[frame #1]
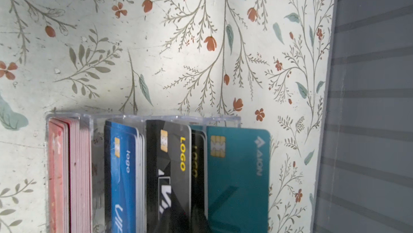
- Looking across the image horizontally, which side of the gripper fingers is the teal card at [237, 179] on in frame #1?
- right
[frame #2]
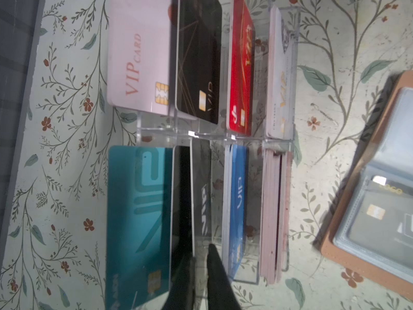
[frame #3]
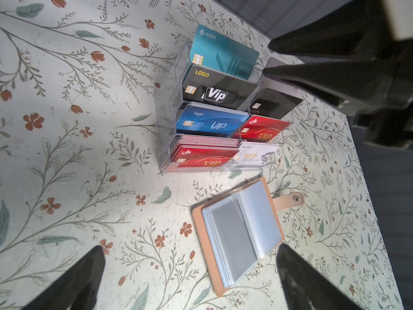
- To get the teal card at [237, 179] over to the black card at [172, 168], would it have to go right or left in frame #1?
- left
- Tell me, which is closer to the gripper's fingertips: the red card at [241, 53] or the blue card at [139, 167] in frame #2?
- the blue card
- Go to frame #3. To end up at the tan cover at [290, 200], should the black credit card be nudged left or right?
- right
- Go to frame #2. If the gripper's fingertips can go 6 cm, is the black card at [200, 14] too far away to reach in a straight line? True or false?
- true
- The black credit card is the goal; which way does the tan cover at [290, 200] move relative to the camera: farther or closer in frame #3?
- closer
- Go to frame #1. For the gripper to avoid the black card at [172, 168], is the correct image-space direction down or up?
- down
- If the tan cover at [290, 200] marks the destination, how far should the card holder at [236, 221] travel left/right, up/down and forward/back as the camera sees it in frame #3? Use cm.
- right: 11.0 cm, up: 1.3 cm, forward: 5.8 cm
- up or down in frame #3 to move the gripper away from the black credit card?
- down
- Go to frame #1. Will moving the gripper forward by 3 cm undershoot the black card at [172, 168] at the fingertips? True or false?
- false
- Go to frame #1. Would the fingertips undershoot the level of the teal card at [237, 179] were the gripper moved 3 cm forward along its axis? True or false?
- false
